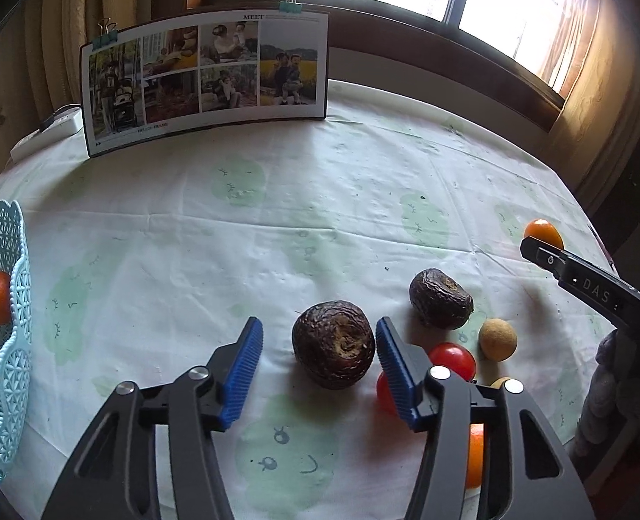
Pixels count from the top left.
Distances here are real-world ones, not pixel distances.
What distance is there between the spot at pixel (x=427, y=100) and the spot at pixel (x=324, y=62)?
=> 47.5 cm
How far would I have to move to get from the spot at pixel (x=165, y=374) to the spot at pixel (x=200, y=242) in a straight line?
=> 8.4 cm
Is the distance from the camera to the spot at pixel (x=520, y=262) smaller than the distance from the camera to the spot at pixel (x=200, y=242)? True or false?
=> False
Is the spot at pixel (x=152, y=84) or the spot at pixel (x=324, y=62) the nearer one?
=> The spot at pixel (x=152, y=84)
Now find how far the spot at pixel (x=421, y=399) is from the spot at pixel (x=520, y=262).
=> 20.5 cm
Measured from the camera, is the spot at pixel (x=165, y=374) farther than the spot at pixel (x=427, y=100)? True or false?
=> False
